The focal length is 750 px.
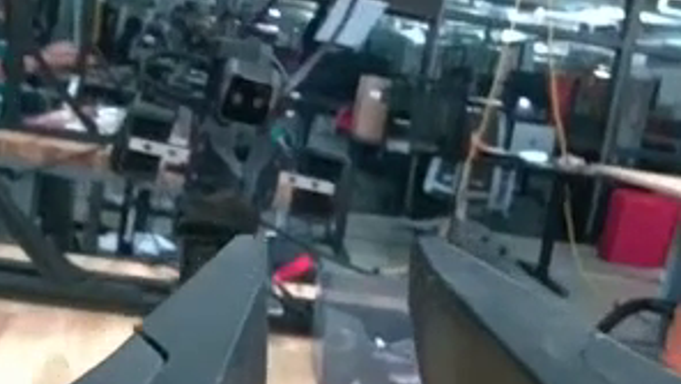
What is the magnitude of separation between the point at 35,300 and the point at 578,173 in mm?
4310

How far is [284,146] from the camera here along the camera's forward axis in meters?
0.64

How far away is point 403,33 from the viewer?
490.3 cm

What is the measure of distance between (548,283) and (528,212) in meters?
0.80

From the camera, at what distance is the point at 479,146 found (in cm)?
470.4

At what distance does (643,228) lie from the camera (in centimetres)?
519.4

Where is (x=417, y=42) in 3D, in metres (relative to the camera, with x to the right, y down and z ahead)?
(0.494, -0.982, 4.925)

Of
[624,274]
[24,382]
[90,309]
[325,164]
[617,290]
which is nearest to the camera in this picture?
[24,382]

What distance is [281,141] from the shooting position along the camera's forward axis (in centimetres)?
65.9

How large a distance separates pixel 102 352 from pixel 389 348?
0.839 ft

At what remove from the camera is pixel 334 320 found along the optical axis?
2.147 ft

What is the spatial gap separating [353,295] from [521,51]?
455.6 cm

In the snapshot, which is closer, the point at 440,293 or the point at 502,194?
the point at 440,293

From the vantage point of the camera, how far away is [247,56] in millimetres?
655

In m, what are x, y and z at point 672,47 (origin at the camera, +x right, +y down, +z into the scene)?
(2.252, -0.993, 5.227)

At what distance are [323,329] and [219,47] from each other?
26.4 centimetres

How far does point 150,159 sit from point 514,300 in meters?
0.53

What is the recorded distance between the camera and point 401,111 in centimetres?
432.3

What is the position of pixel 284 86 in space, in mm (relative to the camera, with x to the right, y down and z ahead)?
(-49, -90, 631)

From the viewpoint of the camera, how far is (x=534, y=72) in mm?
5075

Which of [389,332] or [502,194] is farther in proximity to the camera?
[502,194]

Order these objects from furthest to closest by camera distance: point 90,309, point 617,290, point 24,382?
point 617,290 > point 90,309 > point 24,382

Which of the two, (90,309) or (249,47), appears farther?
(90,309)
